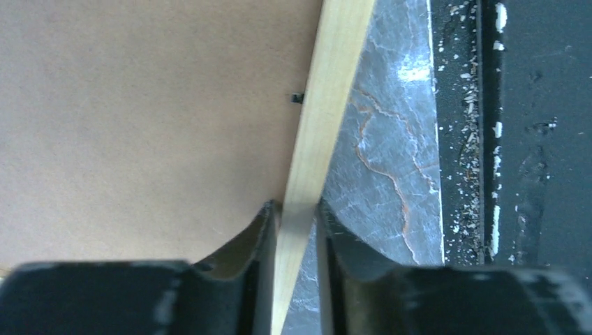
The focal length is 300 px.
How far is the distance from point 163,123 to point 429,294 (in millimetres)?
129

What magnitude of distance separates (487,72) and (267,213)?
99 millimetres

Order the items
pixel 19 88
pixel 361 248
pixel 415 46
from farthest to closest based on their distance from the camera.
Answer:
pixel 19 88, pixel 415 46, pixel 361 248

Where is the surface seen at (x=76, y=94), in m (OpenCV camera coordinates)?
(-0.098, -0.032, 0.131)

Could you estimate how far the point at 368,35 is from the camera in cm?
10.9

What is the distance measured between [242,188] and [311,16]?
0.266ft

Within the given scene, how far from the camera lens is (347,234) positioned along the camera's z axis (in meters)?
0.099

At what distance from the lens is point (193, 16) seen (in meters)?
0.109

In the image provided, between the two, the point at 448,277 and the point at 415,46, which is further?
the point at 415,46

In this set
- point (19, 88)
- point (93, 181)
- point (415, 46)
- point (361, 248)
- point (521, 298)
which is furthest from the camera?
point (93, 181)

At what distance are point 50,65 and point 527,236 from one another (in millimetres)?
228

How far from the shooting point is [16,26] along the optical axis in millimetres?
120

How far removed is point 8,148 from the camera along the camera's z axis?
0.505ft

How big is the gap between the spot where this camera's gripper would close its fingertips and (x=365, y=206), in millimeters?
34

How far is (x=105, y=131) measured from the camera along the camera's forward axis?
13.9 cm

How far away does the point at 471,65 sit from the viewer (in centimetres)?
11.4

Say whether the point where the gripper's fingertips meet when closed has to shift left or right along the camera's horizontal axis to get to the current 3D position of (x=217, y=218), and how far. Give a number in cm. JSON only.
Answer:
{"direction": "left", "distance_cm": 4.2}

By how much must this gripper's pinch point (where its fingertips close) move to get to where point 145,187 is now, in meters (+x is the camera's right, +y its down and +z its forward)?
(-0.077, -0.009, 0.004)

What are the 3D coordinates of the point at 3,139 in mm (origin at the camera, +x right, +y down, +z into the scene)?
(-149, -15, 151)

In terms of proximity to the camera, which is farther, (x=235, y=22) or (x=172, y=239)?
(x=172, y=239)

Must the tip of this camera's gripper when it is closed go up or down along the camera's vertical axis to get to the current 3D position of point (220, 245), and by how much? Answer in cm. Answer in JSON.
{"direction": "down", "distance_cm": 2.4}

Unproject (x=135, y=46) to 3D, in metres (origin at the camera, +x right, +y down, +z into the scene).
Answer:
(-0.064, -0.047, 0.116)

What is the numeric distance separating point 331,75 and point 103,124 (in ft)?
0.349

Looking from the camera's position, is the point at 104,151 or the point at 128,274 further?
the point at 104,151

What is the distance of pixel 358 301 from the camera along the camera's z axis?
4.7 cm

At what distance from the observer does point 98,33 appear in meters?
0.116

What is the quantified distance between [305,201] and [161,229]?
0.291ft
